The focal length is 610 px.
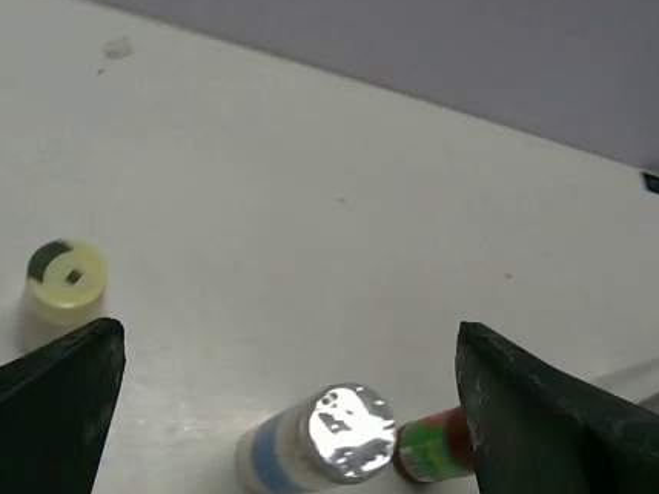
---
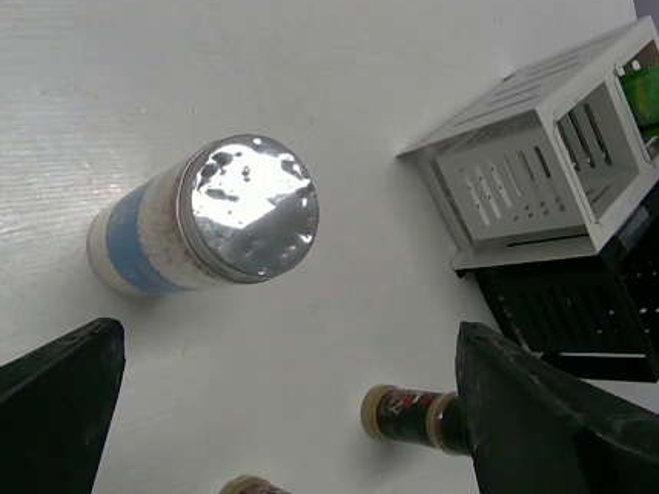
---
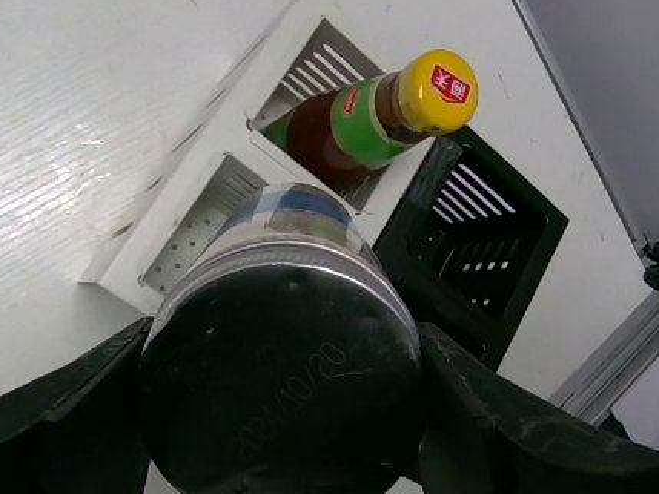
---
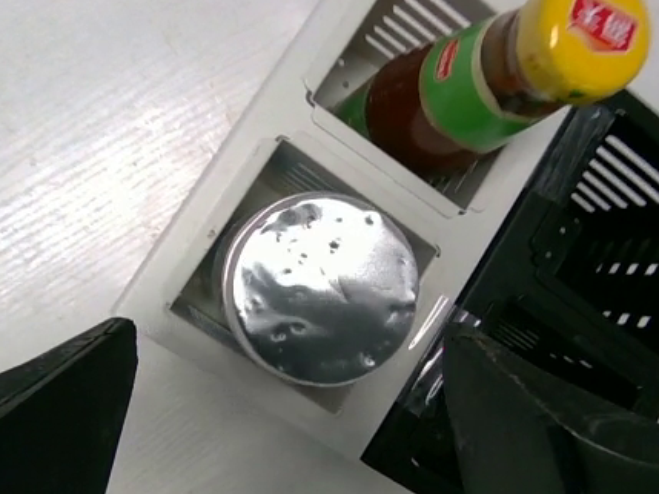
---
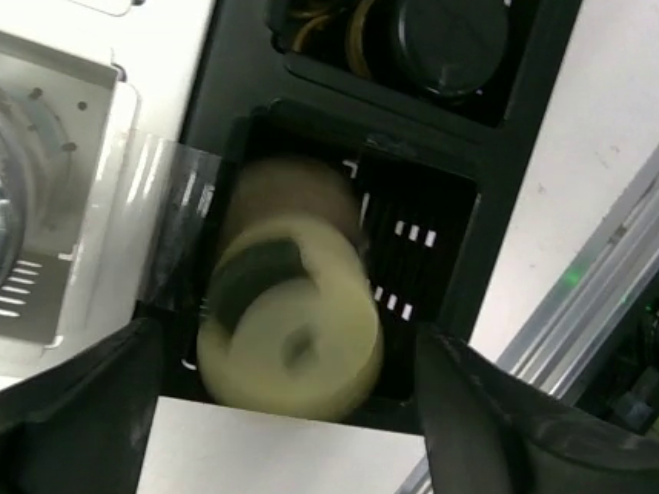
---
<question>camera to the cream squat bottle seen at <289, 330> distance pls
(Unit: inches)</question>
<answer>5.5 in</answer>
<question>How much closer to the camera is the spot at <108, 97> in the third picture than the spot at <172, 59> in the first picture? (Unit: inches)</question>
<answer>8.6 in</answer>
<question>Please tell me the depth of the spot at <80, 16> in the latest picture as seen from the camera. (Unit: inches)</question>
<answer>5.7 in</answer>
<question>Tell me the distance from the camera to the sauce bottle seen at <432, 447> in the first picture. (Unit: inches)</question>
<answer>18.5 in</answer>
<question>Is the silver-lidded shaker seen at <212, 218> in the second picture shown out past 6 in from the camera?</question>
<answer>yep</answer>
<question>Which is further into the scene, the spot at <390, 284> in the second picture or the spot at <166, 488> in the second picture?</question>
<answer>the spot at <390, 284> in the second picture</answer>
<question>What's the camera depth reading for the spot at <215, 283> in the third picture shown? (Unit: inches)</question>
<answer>4.3 in</answer>
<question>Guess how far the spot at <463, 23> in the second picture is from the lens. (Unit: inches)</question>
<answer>21.8 in</answer>
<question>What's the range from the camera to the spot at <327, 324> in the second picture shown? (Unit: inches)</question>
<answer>16.8 in</answer>
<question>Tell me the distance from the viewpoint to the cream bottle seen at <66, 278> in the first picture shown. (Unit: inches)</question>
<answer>14.4 in</answer>
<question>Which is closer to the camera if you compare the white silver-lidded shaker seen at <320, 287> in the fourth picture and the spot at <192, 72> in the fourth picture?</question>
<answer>the white silver-lidded shaker seen at <320, 287> in the fourth picture</answer>
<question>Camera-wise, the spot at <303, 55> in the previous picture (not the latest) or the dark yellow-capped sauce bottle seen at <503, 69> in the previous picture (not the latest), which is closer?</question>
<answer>the dark yellow-capped sauce bottle seen at <503, 69> in the previous picture (not the latest)</answer>
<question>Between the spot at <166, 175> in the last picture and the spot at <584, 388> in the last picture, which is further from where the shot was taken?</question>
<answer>the spot at <584, 388> in the last picture</answer>
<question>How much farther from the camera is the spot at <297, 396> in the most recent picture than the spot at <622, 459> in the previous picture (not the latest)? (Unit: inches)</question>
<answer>3.3 in</answer>
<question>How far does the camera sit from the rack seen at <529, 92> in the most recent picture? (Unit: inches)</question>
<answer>7.5 in</answer>
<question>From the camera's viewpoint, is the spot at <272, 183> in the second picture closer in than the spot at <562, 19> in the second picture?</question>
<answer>yep</answer>
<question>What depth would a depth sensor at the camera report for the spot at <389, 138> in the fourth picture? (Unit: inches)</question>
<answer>9.3 in</answer>
